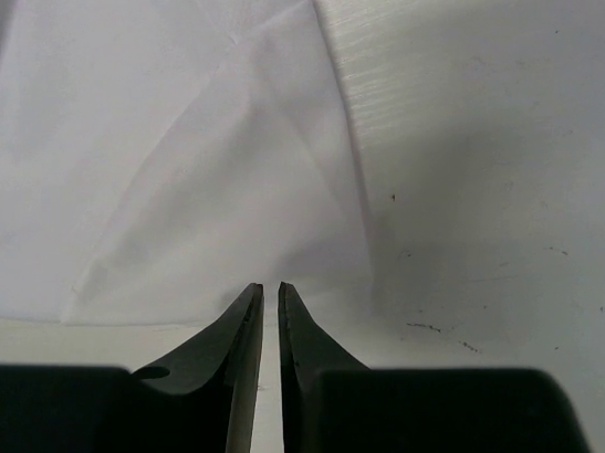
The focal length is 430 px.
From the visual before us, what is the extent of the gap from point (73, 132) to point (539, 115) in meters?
0.18

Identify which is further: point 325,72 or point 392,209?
point 392,209

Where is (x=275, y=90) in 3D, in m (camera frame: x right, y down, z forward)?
(-0.010, -0.049, 0.158)

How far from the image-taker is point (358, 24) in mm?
143

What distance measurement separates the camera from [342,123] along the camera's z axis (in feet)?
0.52

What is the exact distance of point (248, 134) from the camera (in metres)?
0.17

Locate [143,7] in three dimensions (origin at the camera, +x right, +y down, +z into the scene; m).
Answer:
(-0.056, -0.077, 0.152)

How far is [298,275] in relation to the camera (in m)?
0.20

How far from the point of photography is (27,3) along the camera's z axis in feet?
0.52

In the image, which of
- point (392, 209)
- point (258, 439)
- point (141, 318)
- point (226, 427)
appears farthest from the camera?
point (258, 439)

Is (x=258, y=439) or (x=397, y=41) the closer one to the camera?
(x=397, y=41)

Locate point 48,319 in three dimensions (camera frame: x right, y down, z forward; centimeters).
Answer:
(-15.0, 5.5, 24.7)

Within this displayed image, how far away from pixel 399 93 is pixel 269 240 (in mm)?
80

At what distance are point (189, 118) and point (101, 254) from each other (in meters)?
0.09

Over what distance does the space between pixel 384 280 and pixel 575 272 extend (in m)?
0.07

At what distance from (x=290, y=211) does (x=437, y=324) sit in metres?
0.09

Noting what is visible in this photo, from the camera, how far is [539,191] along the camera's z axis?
159 millimetres

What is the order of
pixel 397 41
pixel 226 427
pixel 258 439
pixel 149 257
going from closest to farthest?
1. pixel 226 427
2. pixel 397 41
3. pixel 149 257
4. pixel 258 439

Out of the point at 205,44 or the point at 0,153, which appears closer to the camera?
the point at 205,44

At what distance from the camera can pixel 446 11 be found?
0.14 metres

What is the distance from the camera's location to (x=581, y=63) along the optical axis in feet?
0.45

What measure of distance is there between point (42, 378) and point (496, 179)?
15.9cm

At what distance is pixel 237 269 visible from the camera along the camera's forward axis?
0.654 feet
